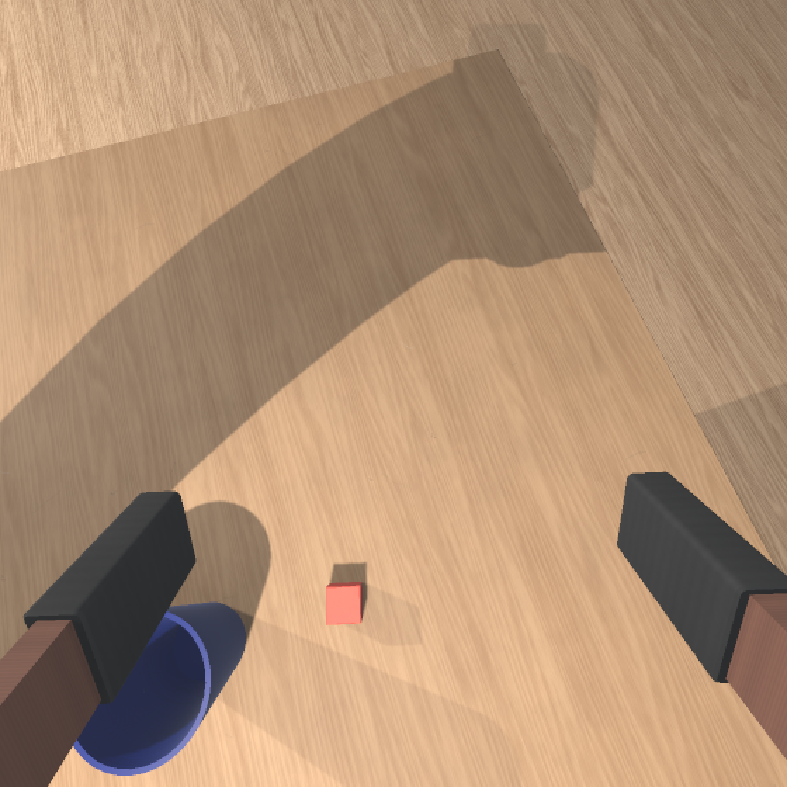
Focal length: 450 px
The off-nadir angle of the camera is 16°.
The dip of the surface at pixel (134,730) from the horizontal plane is 83°.
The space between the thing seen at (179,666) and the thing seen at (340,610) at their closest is 63 mm.
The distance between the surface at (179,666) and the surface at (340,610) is 133 mm.
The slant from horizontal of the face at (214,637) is 83°.
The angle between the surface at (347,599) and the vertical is 90°.
